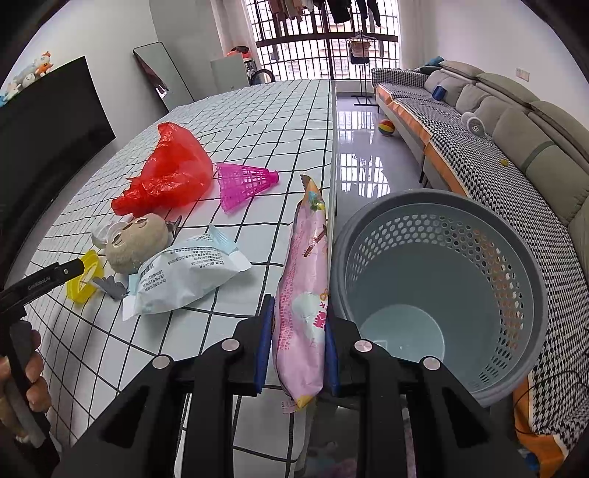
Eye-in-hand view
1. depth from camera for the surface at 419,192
about 0.257 m
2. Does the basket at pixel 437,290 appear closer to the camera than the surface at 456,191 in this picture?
yes
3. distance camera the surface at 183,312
about 0.166 m
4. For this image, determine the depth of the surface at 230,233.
about 0.216 m
